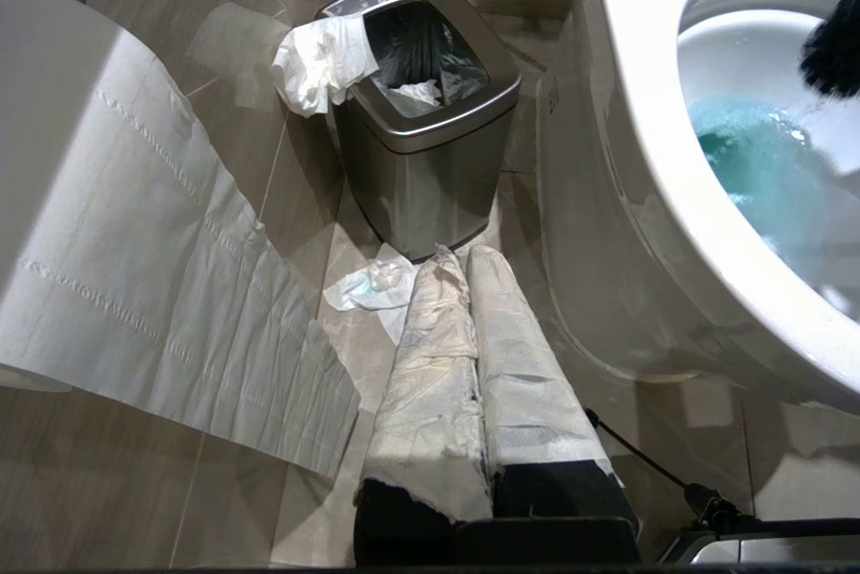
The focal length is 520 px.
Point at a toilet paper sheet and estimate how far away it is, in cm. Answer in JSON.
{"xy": [103, 240], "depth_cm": 16.0}
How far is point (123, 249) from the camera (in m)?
0.168
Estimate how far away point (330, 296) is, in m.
0.811
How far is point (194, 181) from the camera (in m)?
0.198
